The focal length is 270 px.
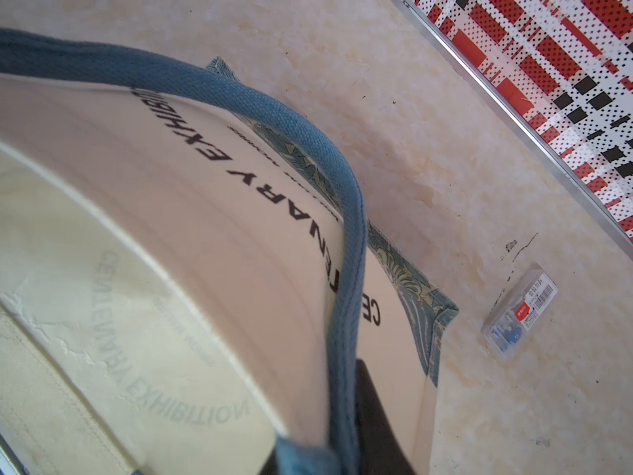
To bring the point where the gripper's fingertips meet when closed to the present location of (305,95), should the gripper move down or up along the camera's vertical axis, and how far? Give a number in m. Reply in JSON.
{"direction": "up", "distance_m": 0.253}

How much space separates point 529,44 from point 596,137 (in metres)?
0.169

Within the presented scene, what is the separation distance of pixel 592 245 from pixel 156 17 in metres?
0.758

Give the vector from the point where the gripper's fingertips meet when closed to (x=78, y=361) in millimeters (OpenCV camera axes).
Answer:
(-170, 30, 98)

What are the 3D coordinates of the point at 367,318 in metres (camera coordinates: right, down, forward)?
(0.026, 0.038, 0.135)

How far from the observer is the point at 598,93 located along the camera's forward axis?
1.162 feet

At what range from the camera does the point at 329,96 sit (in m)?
0.414

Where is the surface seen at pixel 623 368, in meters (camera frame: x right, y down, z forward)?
(0.439, 0.175, 0.358)

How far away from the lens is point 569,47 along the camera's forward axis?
35.1 cm

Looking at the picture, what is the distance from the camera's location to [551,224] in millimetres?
407

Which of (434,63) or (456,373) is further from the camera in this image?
(434,63)

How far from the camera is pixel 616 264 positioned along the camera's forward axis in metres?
0.404

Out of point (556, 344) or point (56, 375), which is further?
point (556, 344)

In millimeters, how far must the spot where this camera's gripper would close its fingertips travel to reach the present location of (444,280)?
314

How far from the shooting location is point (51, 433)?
215 millimetres

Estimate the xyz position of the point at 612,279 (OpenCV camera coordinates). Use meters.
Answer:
(0.468, 0.062, 0.395)

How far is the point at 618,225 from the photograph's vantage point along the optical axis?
0.421 metres

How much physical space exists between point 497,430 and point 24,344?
473 mm

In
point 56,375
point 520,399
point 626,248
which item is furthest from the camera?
point 626,248

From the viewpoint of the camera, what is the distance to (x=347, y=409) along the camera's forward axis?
7.0cm

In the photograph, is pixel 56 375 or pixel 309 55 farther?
pixel 309 55

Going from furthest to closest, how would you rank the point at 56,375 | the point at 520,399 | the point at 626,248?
the point at 626,248, the point at 520,399, the point at 56,375

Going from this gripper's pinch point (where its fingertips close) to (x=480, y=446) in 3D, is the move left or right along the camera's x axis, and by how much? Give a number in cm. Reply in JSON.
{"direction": "right", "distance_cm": 19.3}

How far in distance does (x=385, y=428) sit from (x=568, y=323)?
18.23 inches

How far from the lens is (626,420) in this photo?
340mm

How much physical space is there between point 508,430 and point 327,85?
0.509 meters

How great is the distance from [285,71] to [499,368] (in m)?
0.498
